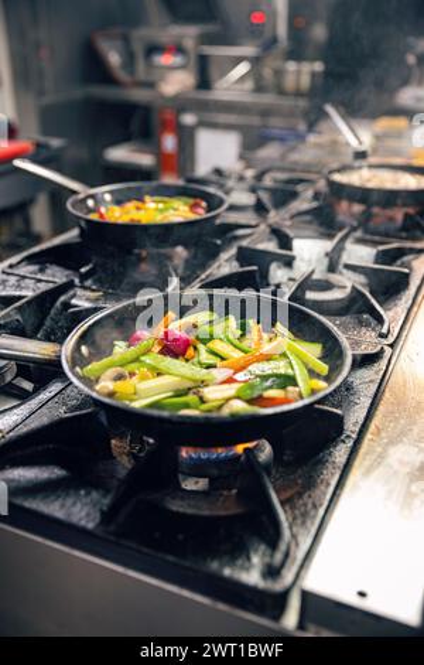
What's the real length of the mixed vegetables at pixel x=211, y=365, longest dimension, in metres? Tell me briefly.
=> Looks like 0.274 meters.
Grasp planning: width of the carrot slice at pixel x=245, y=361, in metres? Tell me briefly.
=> Best guess: 0.013 meters.
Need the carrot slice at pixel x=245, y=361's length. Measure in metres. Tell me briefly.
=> Maybe 0.062 meters.
